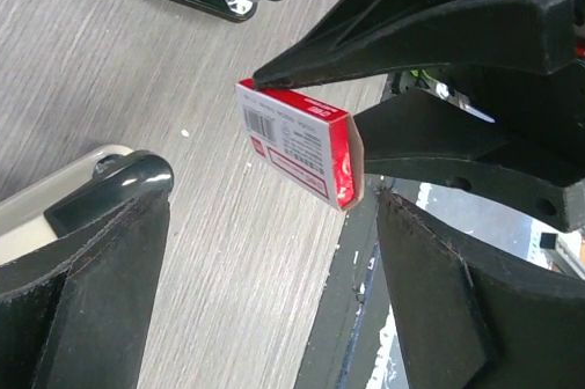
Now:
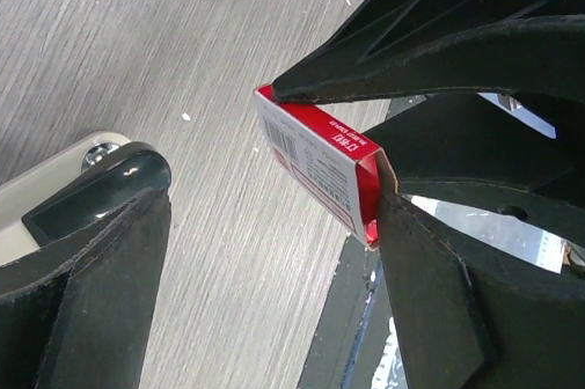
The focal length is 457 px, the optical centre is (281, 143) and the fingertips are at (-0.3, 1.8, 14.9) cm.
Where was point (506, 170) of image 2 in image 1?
[452, 145]
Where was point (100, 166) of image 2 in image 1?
[108, 171]
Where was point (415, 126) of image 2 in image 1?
[380, 119]
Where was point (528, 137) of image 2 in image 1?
[472, 122]
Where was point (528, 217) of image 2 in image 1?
[472, 186]
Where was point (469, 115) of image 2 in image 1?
[425, 109]
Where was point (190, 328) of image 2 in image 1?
[189, 331]
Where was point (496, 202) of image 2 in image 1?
[444, 174]
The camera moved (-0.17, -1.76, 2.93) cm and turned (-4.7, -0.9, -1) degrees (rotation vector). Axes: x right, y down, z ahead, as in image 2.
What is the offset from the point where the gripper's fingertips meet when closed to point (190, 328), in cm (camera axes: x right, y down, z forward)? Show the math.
Same point in image 1: (189, 331)
Lens distortion: small
Corrected for the turn = (189, 331) rotated by (4.7, 0.9, 1) degrees = (196, 287)
Parallax in y = 287 - 328 = -41 px
Pixels from centre = 287 - 143 = 144 px
Depth = (focal length * move down - pixels from centre * move ahead) / parallax = (457 * (-1.76) - 144 * 2.93) / (-41) = (-804.32 - 421.92) / (-41) = -1226.24 / (-41) = 29.9 cm
Right of the camera = (x - centre x) * depth / focal length = (190 - 281) * 29.9 / 457 = -6.0 cm
Down from the camera = (y - centre y) * depth / focal length = (328 - 143) * 29.9 / 457 = 12.1 cm
From the fingertips = (right, down, depth) - fingertips = (-6.0, 12.1, 29.9) - (-0.3, 1.8, 14.9) = (-5.7, 10.3, 15.0) cm
Is that point where the fingertips would close? no
